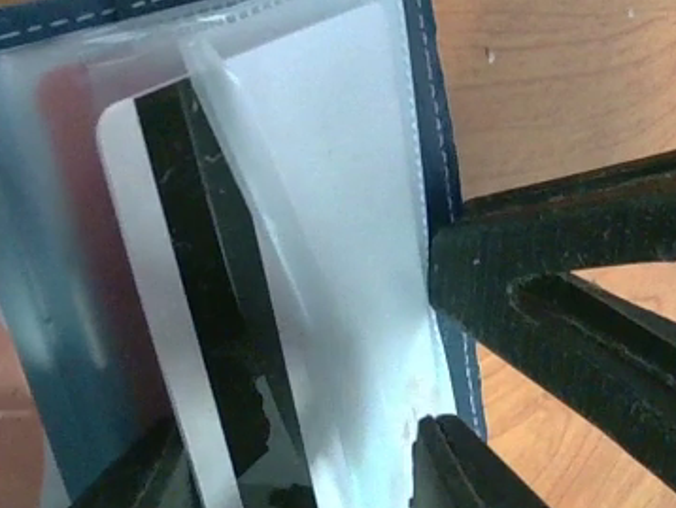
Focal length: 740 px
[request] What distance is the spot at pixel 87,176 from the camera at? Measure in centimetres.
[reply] Approximately 8.2 centimetres
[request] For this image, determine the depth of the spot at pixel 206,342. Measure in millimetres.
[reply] Approximately 87 millimetres
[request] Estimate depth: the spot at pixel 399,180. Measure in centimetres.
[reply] Approximately 11.5 centimetres
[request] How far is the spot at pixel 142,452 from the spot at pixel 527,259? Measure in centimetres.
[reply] Approximately 6.5 centimetres
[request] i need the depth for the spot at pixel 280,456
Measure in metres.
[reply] Approximately 0.098 metres
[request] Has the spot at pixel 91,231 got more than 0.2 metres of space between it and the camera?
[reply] No
